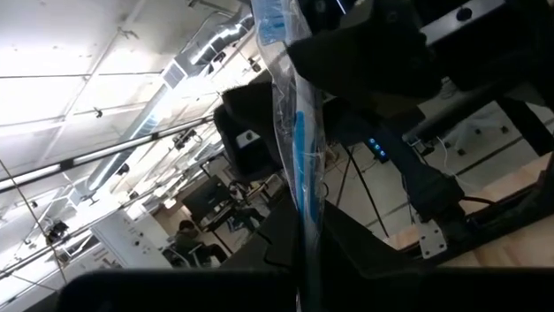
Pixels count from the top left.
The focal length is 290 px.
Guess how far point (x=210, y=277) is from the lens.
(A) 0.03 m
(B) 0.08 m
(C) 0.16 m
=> (A)
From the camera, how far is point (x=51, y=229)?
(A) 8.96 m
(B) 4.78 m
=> (B)
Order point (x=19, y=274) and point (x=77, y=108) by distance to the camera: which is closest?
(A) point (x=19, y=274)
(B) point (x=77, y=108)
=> (B)
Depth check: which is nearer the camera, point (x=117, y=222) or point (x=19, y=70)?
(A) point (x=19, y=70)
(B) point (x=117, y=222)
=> (A)
